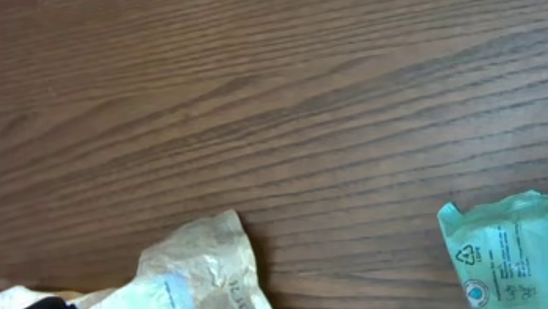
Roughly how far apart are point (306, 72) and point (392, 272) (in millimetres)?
123

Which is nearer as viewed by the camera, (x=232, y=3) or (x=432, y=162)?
(x=432, y=162)

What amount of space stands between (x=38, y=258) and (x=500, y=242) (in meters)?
0.312

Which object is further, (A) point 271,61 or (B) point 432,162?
(A) point 271,61

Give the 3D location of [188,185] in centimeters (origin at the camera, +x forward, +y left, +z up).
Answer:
(33.0, 5.2, -2.0)

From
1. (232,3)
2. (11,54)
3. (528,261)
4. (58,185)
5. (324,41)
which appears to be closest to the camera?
(528,261)

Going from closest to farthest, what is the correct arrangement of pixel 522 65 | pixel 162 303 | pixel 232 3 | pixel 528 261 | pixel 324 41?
pixel 528 261 → pixel 522 65 → pixel 162 303 → pixel 324 41 → pixel 232 3

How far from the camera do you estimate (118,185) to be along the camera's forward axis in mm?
355

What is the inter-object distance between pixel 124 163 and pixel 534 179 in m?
0.255

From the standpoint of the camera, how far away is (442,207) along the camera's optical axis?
0.846 feet

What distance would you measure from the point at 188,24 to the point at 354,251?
17.9 centimetres

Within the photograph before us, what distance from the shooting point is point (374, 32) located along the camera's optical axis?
0.280 m

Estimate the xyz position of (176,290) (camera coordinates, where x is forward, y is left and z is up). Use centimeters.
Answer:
(27.0, 4.8, -6.9)

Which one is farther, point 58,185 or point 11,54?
point 11,54

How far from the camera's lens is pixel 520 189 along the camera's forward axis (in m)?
0.241

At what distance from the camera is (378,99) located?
277 millimetres

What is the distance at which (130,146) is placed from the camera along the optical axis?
1.156 feet

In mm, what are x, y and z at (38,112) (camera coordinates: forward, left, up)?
(391, 168, 31)

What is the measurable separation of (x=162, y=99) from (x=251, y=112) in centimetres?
6.7

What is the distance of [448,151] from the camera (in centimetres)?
25.8

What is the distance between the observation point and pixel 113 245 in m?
0.354

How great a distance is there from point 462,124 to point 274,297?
5.71 inches

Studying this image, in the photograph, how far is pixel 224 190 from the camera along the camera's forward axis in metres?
0.318
